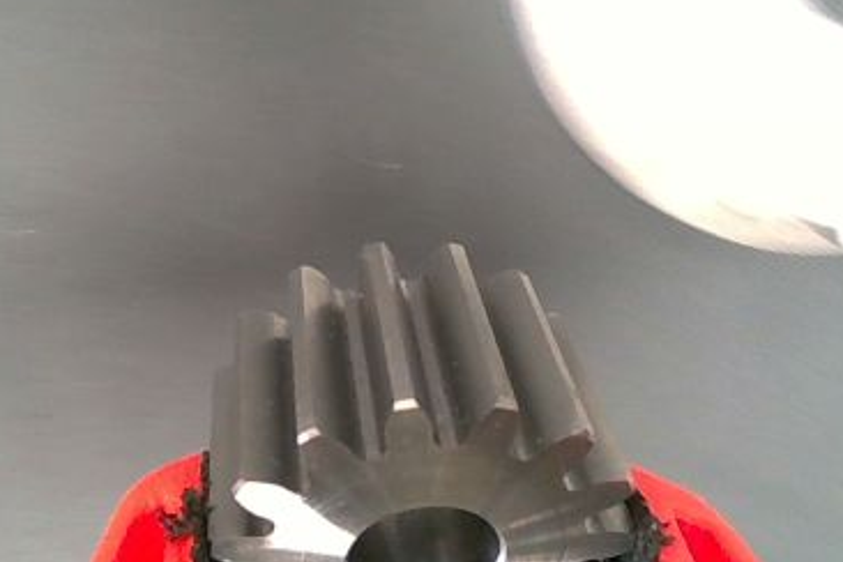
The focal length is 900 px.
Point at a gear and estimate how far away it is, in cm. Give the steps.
Pixel: (415, 487)
Opposite edges: (210, 459), (618, 459)
Apparent size = 618 - 210 = 408 px
Real size ≈ 3.8 cm
Depth = focal length × real size / apparent size = 900 × 3.8 / 408 = 8.4 cm
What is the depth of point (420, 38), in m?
0.16
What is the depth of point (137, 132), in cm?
15.8
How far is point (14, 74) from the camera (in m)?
0.15
